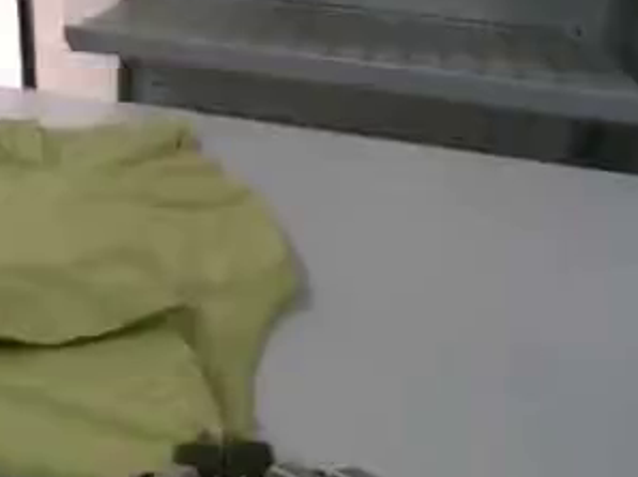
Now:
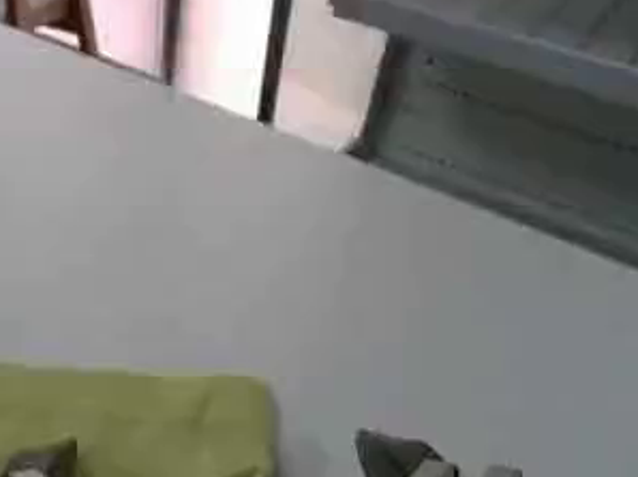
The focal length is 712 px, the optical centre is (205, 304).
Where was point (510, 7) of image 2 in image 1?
[203, 26]
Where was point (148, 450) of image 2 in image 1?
[23, 219]
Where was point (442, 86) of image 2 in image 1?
[173, 103]
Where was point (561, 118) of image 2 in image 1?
[267, 111]
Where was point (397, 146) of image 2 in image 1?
hidden
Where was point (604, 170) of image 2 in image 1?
hidden
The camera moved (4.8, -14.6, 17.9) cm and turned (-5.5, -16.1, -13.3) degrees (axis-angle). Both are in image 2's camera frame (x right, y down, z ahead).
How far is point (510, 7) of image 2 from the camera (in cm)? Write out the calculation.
Same point in image 1: (203, 26)
Lens distortion: small
With the camera's turn undone = (203, 26) rotated by (5.5, 16.1, 13.3) degrees = (492, -41)
Parallax in y = -41 - 7 = -48 px
Pixels from centre = -41 - 304 = -345 px
Depth = (focal length * move down - pixels from centre * move ahead) / parallax = (712 * (-14.6) - (-345) * 17.9) / (-48) = (-10395.2 - (-6175.5)) / (-48) = -4219.7 / (-48) = 87.9 cm
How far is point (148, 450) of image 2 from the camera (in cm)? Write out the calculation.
Same point in image 1: (23, 219)
Lens distortion: small
With the camera's turn undone = (23, 219) rotated by (5.5, 16.1, 13.3) degrees = (256, 136)
Parallax in y = 136 - 450 = -314 px
Pixels from centre = 136 - 304 = -168 px
Depth = (focal length * move down - pixels from centre * move ahead) / parallax = (712 * (-14.6) - (-168) * 17.9) / (-314) = (-10395.2 - (-3007.2)) / (-314) = -7388 / (-314) = 23.5 cm
